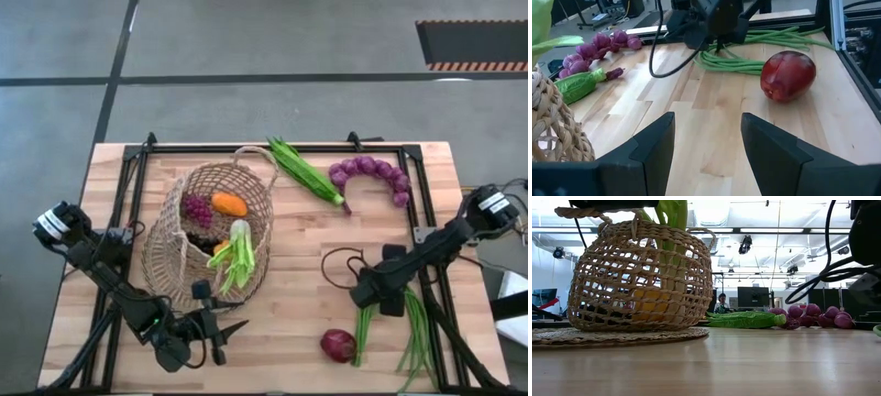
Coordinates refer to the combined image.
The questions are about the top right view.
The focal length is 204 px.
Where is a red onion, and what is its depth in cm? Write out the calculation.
Pixel: (789, 75)
Opposite edges: (766, 95), (806, 55)
Size in the image = √((806 − 766)² + (95 − 55)²) = 57 px
Actual size ≈ 8.8 cm
Depth = focal length × actual size ÷ size in the image = 204 × 8.8 ÷ 57 = 31.5 cm
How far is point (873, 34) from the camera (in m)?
0.49
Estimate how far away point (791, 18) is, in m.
0.57
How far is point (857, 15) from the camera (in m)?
0.50
